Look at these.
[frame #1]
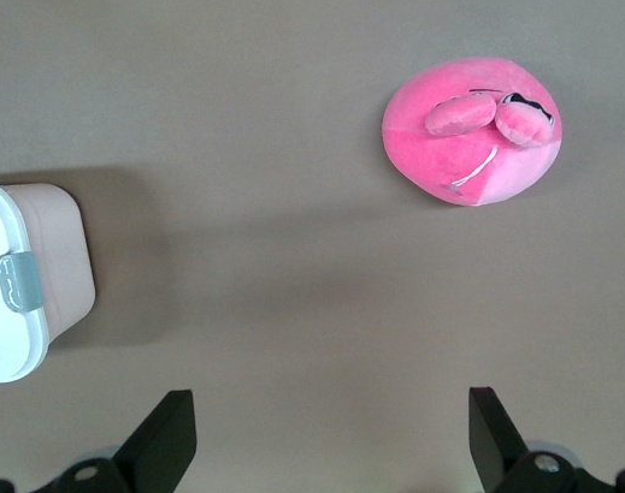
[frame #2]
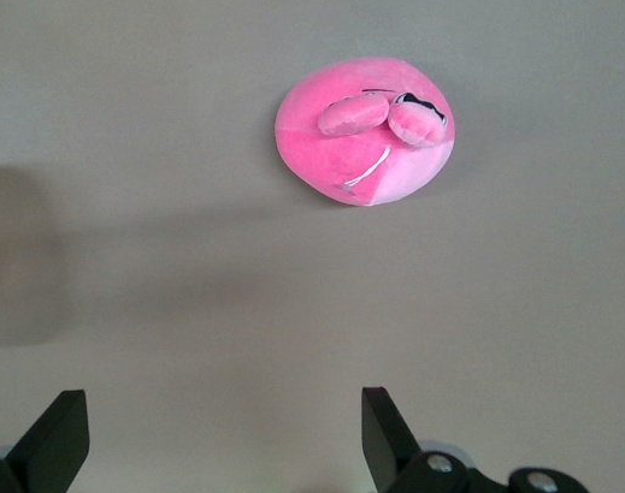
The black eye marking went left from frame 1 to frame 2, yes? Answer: yes
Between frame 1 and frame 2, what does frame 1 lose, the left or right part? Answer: right
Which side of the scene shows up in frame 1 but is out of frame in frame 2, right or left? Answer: left
